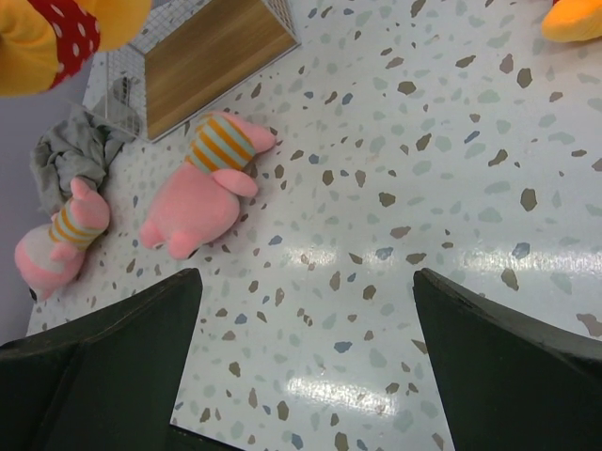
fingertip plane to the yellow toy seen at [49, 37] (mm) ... 173
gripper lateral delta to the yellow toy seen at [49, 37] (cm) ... 17.2 left
